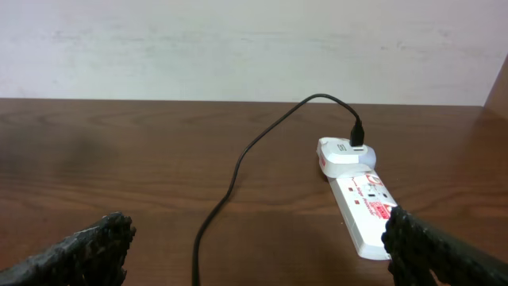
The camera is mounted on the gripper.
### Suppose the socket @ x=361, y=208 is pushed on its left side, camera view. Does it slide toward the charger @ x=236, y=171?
No.

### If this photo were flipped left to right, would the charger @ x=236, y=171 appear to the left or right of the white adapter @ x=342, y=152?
Right.

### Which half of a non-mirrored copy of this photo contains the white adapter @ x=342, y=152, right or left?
Right.

